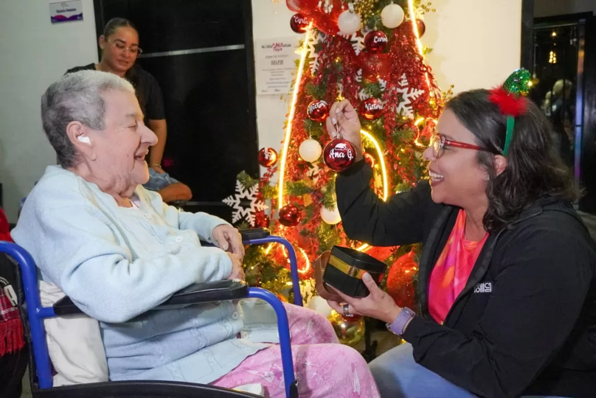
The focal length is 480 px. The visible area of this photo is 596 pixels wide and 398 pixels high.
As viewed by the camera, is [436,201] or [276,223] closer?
[436,201]

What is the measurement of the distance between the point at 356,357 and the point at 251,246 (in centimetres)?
150

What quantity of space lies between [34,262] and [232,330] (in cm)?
54

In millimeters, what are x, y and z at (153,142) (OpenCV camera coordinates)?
(-427, -168, 1427)

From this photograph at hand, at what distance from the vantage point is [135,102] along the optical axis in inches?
55.2

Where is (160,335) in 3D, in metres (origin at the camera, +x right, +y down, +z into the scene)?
(-0.36, 0.35, 1.26)

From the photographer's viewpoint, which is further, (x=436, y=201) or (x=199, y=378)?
(x=436, y=201)

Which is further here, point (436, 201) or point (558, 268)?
point (436, 201)

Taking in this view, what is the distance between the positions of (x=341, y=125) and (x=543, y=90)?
4.71m

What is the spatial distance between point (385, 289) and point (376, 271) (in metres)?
1.09

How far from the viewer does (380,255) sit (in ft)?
7.88

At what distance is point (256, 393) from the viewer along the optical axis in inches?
44.5

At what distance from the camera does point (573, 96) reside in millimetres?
5418

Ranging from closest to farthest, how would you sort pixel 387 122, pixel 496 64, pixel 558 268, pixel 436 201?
pixel 558 268 < pixel 436 201 < pixel 387 122 < pixel 496 64

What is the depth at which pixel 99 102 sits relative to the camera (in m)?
1.30

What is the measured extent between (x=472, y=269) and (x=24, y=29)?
12.8 ft

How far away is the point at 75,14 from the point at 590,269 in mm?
3746

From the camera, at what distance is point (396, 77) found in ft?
7.52

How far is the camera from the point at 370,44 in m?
2.19

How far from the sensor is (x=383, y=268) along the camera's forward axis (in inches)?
52.6

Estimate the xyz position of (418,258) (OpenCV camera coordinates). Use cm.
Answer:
(57, 28, 229)

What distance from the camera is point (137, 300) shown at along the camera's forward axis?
1.08 m

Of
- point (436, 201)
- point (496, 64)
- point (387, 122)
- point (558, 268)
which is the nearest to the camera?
point (558, 268)
